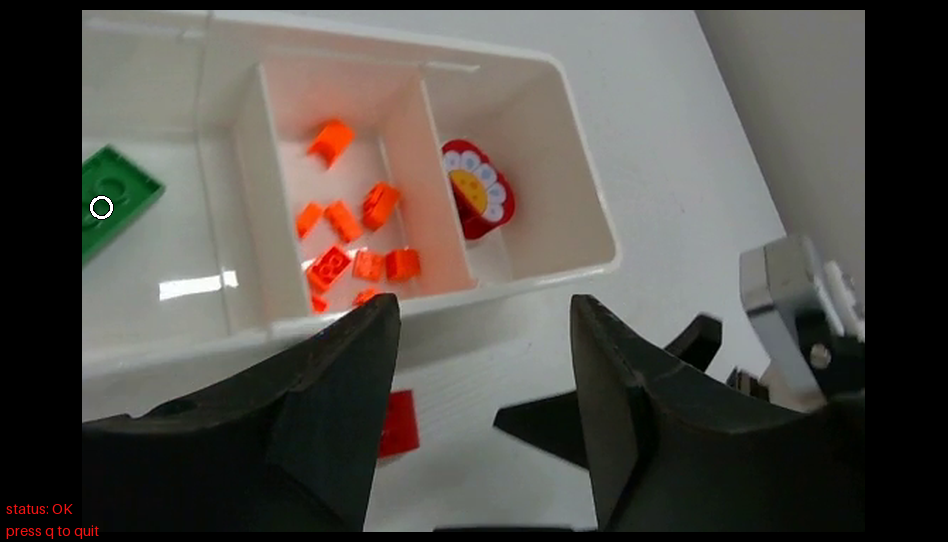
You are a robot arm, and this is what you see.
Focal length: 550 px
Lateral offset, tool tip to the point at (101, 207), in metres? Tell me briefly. Looks like 0.187 m to the left.
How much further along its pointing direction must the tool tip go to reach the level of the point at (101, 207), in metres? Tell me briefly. 0.094 m from the fingertips.
